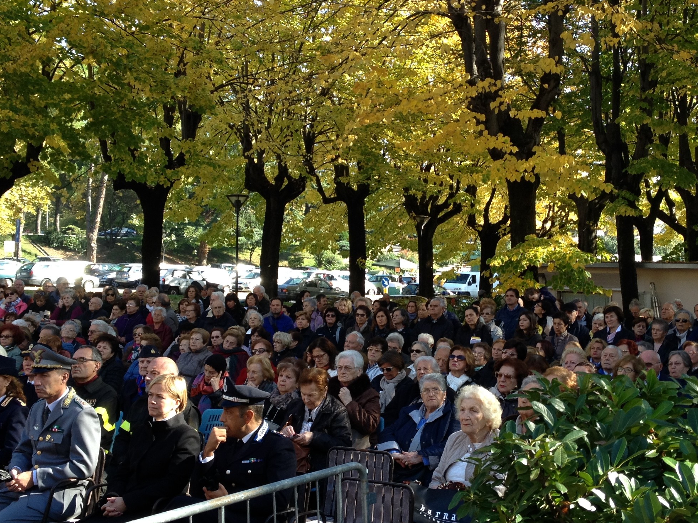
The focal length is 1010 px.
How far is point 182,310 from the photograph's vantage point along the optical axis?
16382 millimetres

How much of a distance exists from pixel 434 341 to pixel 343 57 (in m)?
4.55

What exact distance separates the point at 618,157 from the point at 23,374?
1190 cm

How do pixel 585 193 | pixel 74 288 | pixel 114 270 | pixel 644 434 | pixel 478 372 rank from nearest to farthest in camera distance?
pixel 644 434 → pixel 478 372 → pixel 585 193 → pixel 74 288 → pixel 114 270

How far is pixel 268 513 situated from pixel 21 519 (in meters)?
1.55

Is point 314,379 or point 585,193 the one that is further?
point 585,193

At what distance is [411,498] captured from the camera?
18.4ft

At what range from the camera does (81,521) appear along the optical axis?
6517 millimetres

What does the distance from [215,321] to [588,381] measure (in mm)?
11777

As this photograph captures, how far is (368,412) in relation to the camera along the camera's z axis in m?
8.15

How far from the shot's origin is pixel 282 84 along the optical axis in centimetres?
1690

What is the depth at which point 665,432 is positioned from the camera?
13.6 ft

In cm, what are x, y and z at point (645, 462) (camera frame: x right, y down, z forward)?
(120, 81, 408)

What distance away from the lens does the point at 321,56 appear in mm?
14848

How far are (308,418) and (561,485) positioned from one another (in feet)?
13.3

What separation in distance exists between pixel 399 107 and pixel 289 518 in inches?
395

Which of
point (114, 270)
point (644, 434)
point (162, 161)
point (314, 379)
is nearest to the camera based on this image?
point (644, 434)

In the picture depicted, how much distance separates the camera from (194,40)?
71.8 ft

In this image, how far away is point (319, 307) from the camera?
17763 millimetres

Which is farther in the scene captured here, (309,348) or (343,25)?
(343,25)

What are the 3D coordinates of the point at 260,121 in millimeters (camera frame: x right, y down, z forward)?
(-1971, -3123, 22590)

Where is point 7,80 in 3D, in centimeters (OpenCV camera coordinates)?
(-713, -379, 2121)

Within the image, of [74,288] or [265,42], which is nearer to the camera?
[265,42]
